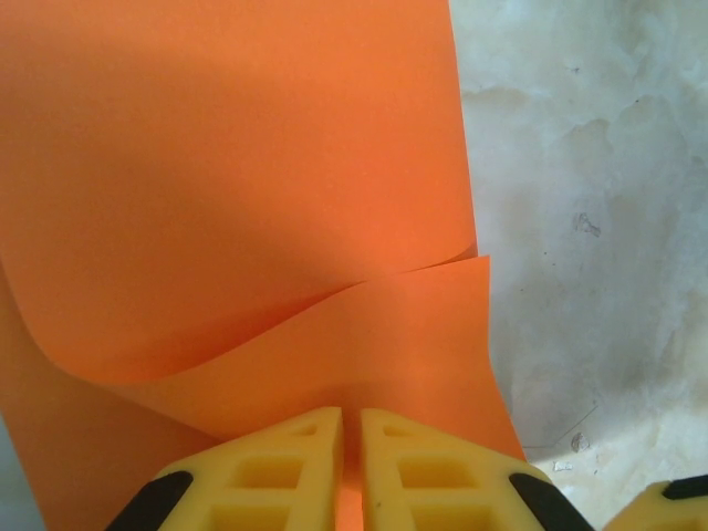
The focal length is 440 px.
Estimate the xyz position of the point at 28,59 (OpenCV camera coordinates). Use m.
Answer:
(-0.045, -0.030, 0.061)

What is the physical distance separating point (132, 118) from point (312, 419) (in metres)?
0.060

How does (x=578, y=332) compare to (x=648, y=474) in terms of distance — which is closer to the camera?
(x=578, y=332)

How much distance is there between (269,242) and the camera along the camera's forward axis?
0.081 metres

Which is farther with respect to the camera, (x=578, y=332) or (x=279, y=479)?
(x=578, y=332)

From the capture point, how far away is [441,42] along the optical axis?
0.096 m

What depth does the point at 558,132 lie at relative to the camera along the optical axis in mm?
118

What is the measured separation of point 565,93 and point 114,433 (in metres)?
0.132

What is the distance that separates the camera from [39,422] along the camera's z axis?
6.7 cm

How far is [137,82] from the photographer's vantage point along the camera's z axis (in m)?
0.067

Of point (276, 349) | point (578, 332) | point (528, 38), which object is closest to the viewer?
point (276, 349)

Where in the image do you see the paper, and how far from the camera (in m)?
(243,166), 0.077 m

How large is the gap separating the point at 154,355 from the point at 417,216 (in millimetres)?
60

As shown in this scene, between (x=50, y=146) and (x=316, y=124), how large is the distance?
0.043m

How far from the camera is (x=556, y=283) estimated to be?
125 mm

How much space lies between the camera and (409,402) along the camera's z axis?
0.325 ft

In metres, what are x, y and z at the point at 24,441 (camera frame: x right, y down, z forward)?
(-0.050, 0.027, 0.066)

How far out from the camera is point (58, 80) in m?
0.062
